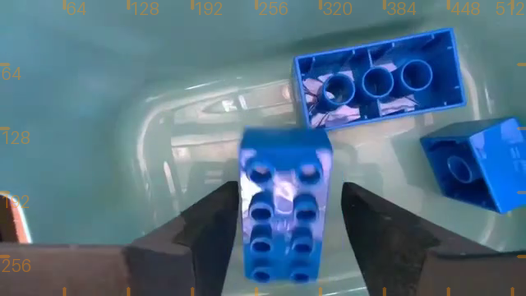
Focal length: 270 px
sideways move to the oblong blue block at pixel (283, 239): 0.4 cm to the left
